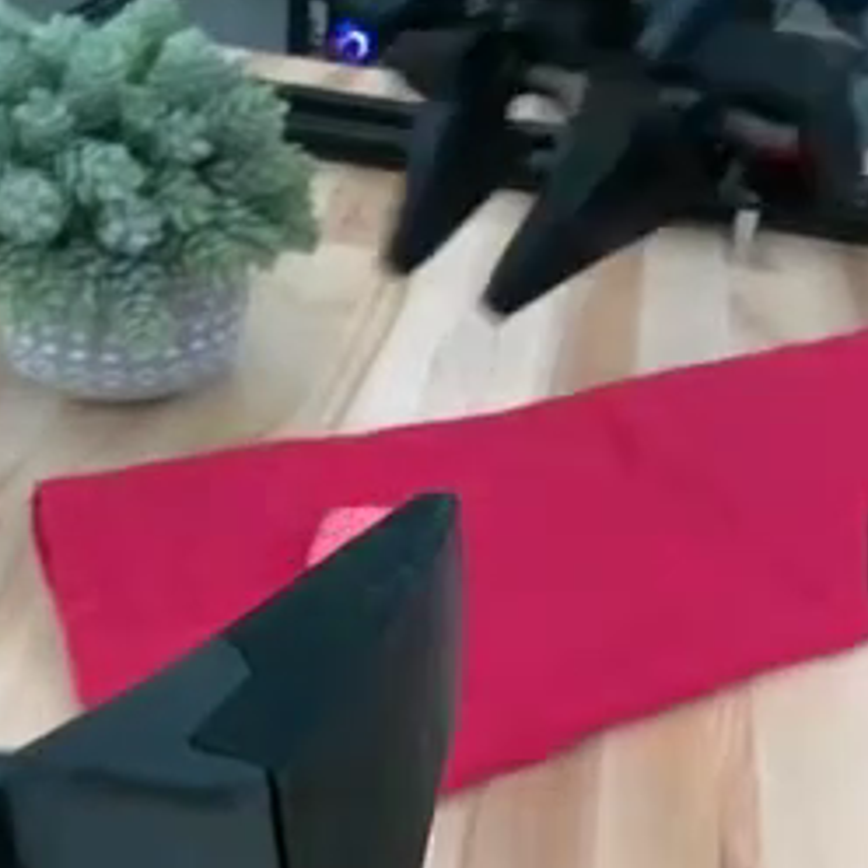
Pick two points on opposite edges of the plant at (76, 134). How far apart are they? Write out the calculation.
Actual size ≈ 10.2 cm
Edge pixels: (72, 18), (84, 319)
Size in pixels = sqrt((84 - 72)^2 + (319 - 18)^2) = 301 px
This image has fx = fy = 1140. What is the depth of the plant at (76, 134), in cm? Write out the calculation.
Distance from the camera = focal length * actual size / size in pixels = 1140 * 10.2 / 301 = 38.6 cm
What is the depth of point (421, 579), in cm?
8.4
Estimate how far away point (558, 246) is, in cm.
33.3
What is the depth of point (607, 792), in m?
0.312
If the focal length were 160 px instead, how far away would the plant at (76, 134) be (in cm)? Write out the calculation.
Distance from the camera = focal length * actual size / size in pixels = 160 * 10.2 / 301 = 5.4 cm
